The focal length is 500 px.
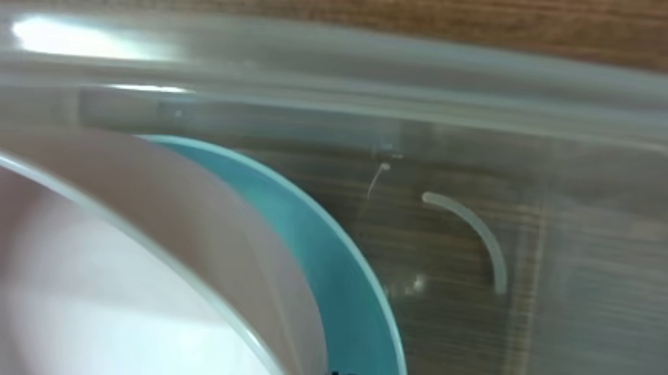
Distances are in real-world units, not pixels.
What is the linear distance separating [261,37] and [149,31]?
3.9 cm

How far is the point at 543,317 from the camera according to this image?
0.511ft

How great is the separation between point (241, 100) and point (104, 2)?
2.31 inches

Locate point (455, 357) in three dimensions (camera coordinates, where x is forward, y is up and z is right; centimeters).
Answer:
(16.1, -5.6, 4.0)

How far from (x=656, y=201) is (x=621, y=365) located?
53mm

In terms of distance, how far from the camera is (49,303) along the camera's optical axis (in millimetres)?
124

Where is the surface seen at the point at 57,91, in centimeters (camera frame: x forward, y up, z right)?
(17.7, 3.4, -9.7)

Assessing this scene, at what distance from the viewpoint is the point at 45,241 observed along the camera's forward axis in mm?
120

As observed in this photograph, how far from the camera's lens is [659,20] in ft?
0.480

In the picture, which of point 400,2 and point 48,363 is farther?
point 400,2

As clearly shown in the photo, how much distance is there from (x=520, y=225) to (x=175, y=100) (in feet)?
0.397

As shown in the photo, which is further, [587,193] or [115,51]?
[115,51]

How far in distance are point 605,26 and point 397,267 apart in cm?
9.6

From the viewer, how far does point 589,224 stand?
0.152 m

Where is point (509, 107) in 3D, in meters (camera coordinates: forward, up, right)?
(0.154, 0.024, 0.054)

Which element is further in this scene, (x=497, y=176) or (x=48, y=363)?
(x=497, y=176)

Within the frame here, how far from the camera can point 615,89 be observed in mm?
149

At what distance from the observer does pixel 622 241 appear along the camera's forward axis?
0.151m

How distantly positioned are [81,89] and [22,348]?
90 mm

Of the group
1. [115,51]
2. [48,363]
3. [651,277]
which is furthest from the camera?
[115,51]

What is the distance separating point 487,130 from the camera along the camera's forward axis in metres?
0.156

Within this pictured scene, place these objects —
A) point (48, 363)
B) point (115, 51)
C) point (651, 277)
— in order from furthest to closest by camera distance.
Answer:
point (115, 51)
point (651, 277)
point (48, 363)

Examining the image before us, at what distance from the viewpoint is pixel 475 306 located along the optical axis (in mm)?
159
